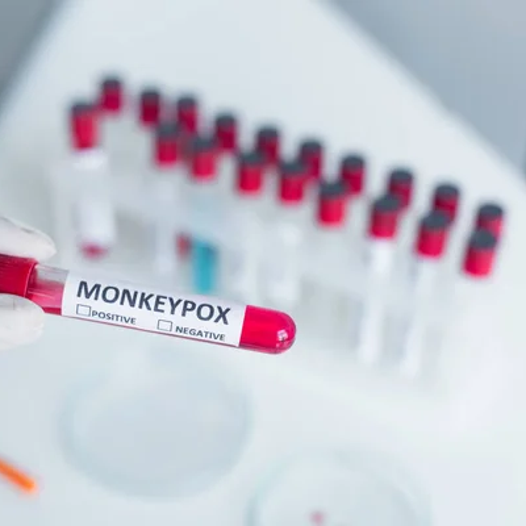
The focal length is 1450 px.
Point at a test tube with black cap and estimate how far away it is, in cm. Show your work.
Location: (421, 292)
Opposite edges: (406, 375), (437, 211)
Size in pixels = sqrt((437 - 406)^2 + (375 - 211)^2) = 167 px
Actual size ≈ 7.3 cm
Distance = focal length * actual size / size in pixels = 1450 * 7.3 / 167 = 63.4 cm
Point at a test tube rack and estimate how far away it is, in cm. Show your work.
Location: (316, 279)
Opposite edges: (51, 180), (493, 350)
Size in pixels = sqrt((493 - 51)^2 + (350 - 180)^2) = 474 px
Actual size ≈ 21.5 cm
Distance = focal length * actual size / size in pixels = 1450 * 21.5 / 474 = 65.8 cm
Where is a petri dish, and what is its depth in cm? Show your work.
Location: (157, 422)
Opposite edges: (65, 430), (250, 416)
Size in pixels = sqrt((250 - 65)^2 + (430 - 416)^2) = 186 px
Actual size ≈ 8.3 cm
Distance = focal length * actual size / size in pixels = 1450 * 8.3 / 186 = 64.7 cm
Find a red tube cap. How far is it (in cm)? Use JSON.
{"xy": [0, 274], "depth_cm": 55.7}
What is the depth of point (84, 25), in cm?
85.6
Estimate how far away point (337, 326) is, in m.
0.67
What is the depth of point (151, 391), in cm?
65.9
